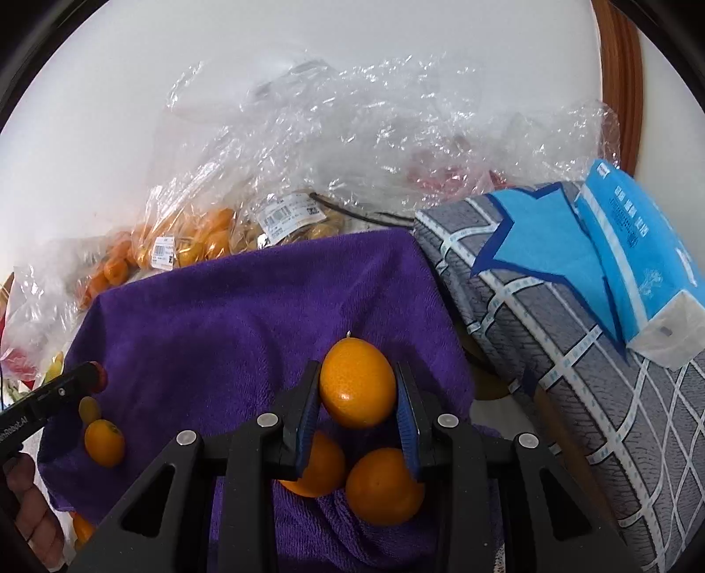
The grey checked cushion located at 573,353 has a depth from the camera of 3.4 inches.
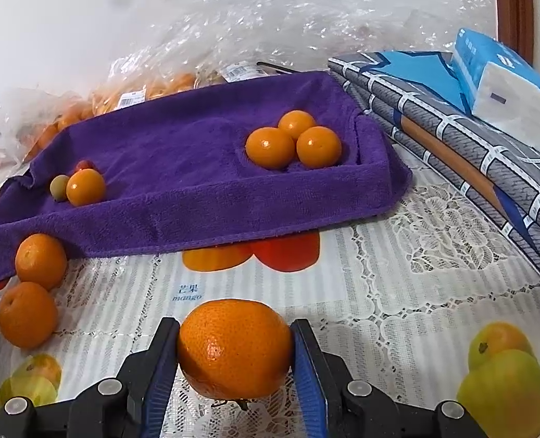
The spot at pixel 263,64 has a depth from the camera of 14.8 inches.
